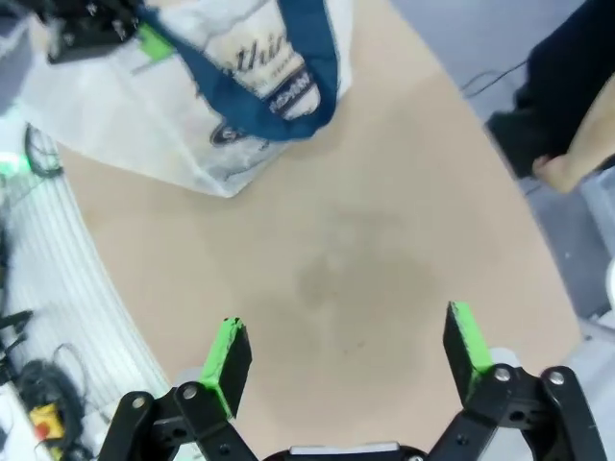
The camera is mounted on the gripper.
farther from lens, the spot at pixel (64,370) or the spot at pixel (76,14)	The spot at pixel (64,370).
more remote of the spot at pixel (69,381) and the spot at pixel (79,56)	The spot at pixel (69,381).
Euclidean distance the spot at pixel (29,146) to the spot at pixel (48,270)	0.28 m.
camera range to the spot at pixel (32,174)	0.57 m.
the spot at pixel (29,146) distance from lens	0.58 m.
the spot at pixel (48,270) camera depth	0.55 m.
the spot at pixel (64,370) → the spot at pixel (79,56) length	0.62 m.
